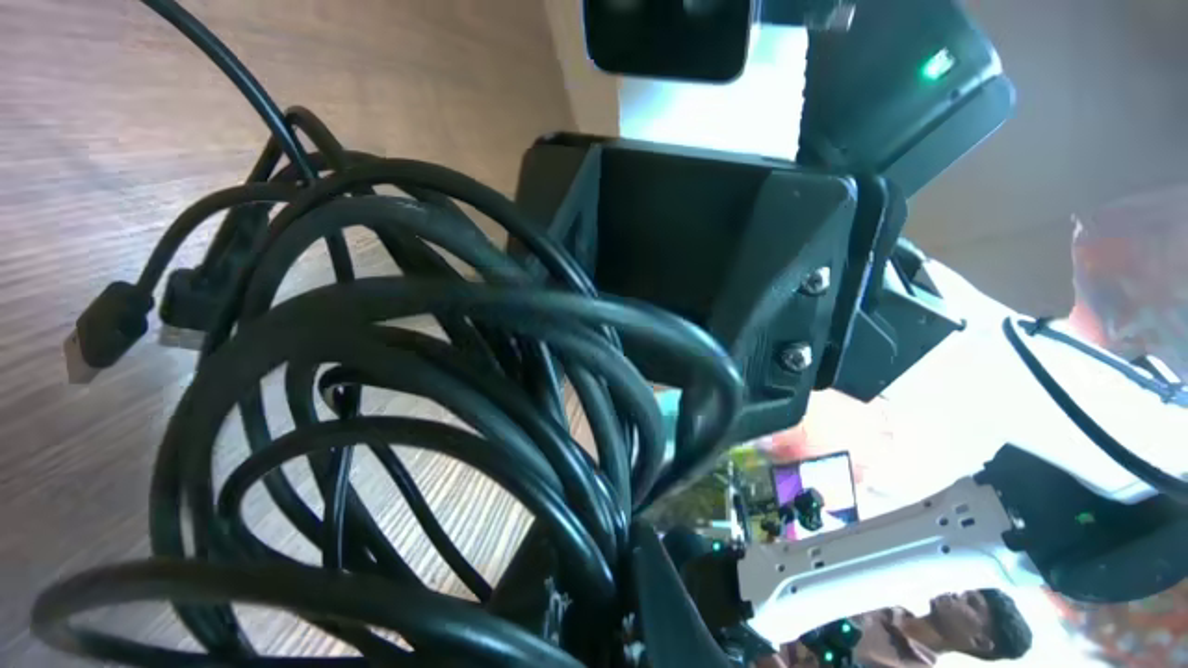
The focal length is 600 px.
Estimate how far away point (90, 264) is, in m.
0.190
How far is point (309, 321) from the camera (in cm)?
8.1
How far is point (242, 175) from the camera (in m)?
0.256
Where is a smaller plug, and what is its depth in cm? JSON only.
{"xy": [114, 321], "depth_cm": 17.8}
